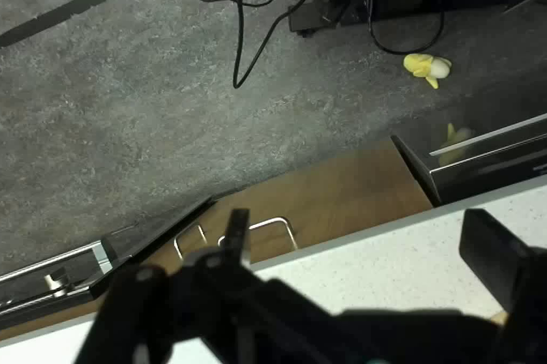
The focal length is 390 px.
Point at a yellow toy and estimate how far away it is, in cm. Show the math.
Location: (428, 67)
Edge pixels: (409, 54), (445, 77)
Span in the image = sqrt((445 - 409)^2 + (77 - 54)^2) = 43 px
Actual span ≈ 11.9 cm
Depth = focal length * actual span / span in the image = 390 * 11.9 / 43 = 107.9 cm
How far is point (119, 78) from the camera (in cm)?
133.8
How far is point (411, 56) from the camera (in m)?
1.12
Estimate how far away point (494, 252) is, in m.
0.14
